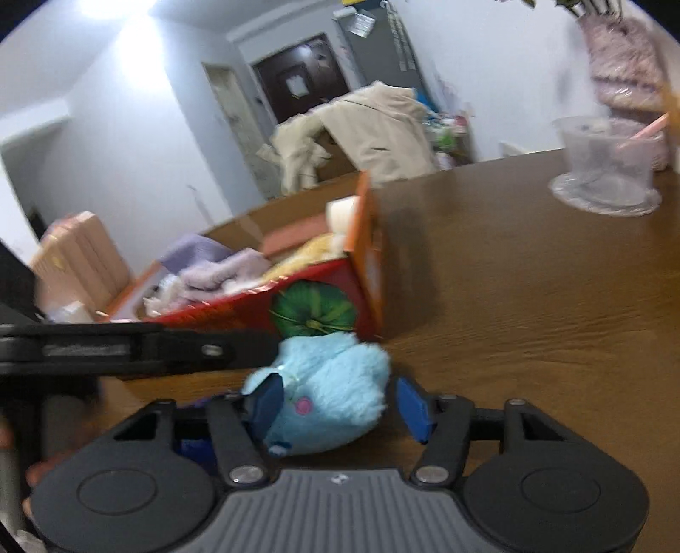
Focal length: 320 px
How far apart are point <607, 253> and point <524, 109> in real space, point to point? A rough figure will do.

roughly 92cm

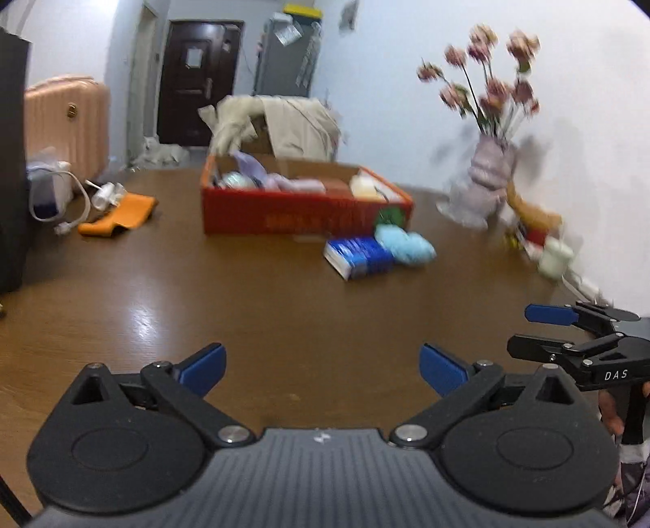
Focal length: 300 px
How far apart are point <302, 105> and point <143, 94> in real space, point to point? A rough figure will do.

roughly 329cm

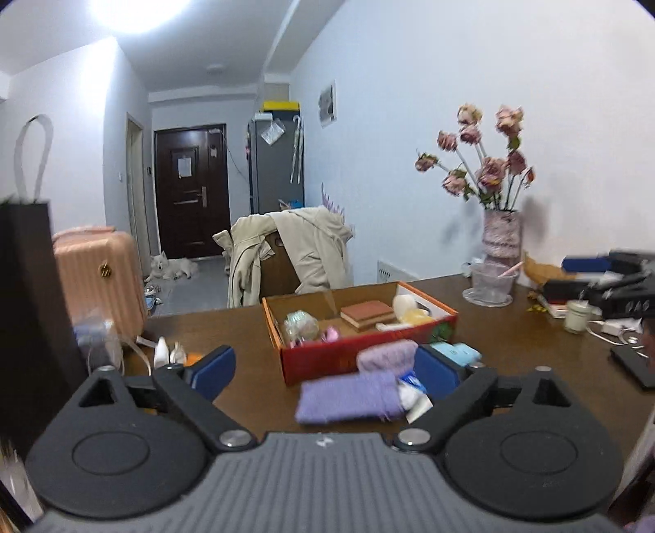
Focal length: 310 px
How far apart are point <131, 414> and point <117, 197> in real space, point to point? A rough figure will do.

roughly 329cm

